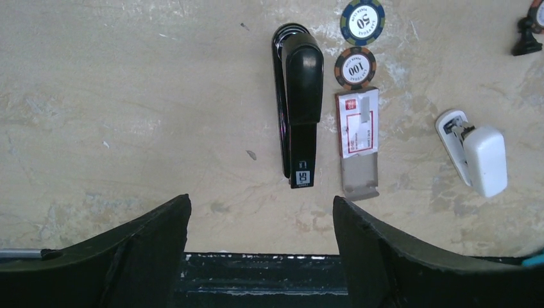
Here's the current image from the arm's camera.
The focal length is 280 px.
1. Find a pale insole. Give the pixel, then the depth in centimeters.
No pale insole in view
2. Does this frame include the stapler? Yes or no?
Yes
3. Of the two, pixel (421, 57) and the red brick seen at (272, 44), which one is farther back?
Not in the image
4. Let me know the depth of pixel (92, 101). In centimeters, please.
About 25.7 centimetres
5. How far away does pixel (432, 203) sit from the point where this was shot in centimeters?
About 34.6 centimetres
